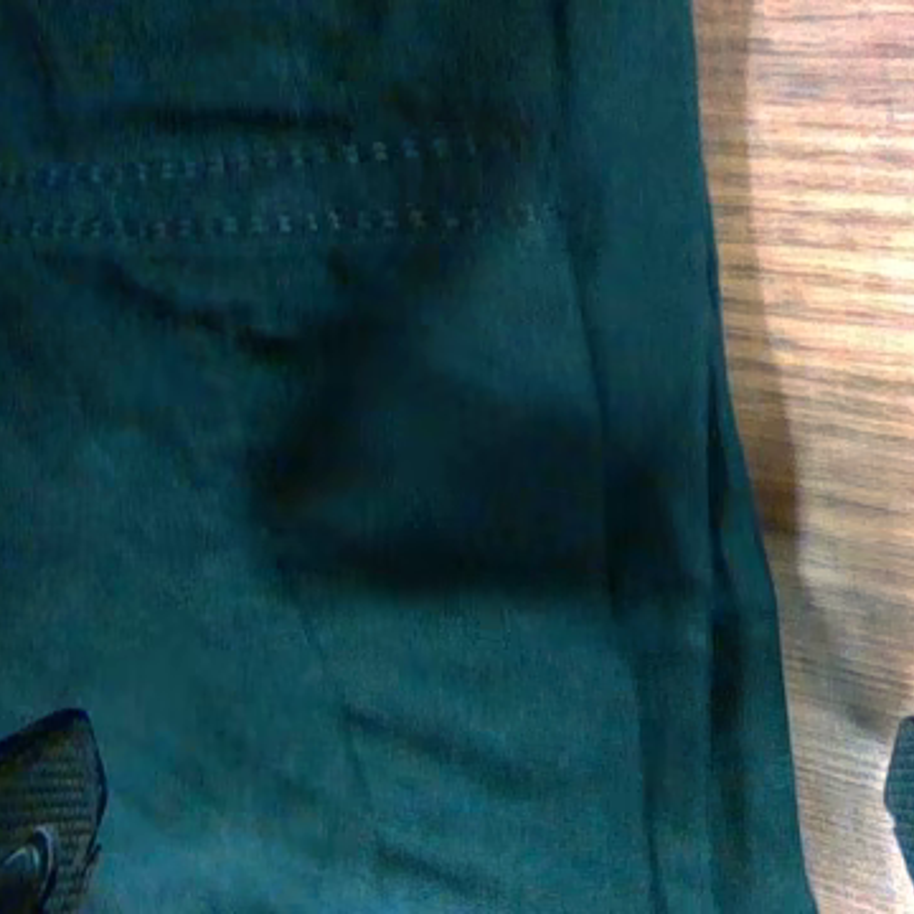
Quick sanity check: is the black garment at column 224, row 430 closer than 0.1 m to the end effector tips?

Yes.

